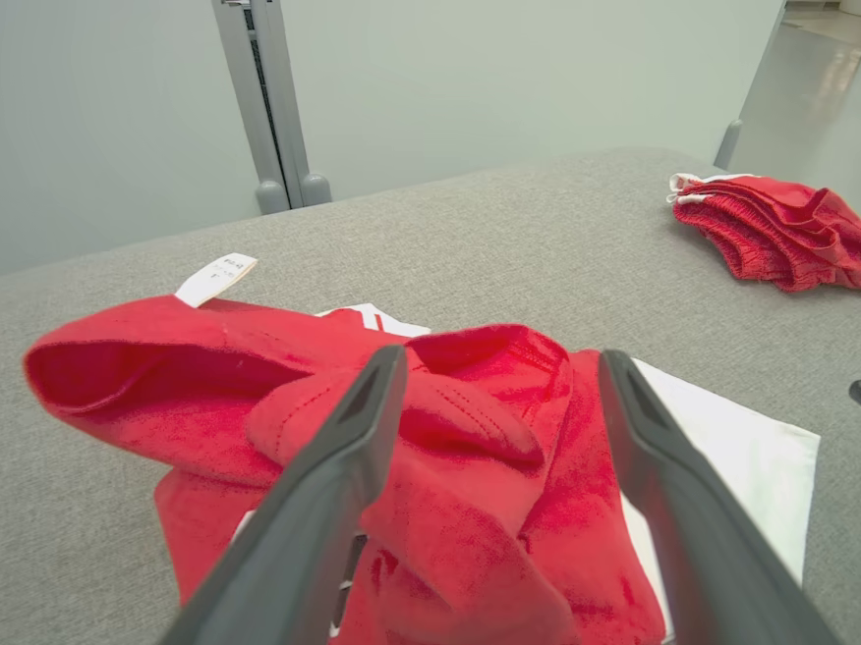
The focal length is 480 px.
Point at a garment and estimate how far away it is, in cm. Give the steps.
Pixel: (795, 241)
Opposite edges: (784, 291), (805, 186)
Apparent span = √((805 - 784)² + (291 - 186)²) = 107 px
True span ≈ 7.9 cm
Distance = focal length · true span / apparent span = 480 · 7.9 / 107 = 35.4 cm
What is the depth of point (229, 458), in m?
0.144
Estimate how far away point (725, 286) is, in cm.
36.6
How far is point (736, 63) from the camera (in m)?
0.992
